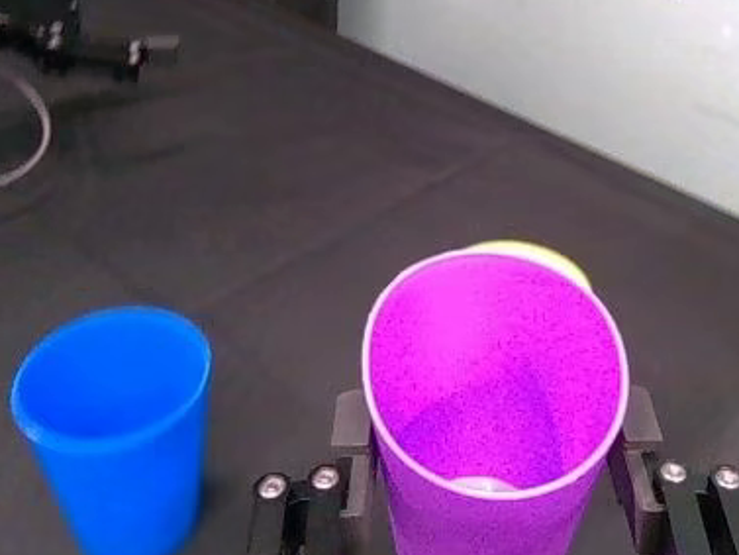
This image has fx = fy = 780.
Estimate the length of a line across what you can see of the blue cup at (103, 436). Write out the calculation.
Physical size ~ 6.0 cm
Edges: (21, 430), (203, 445)
Size in the image = sqrt((203 - 21)**2 + (445 - 430)**2) = 183 px
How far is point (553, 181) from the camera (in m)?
0.569
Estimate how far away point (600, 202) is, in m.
0.551
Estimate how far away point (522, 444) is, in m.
0.203
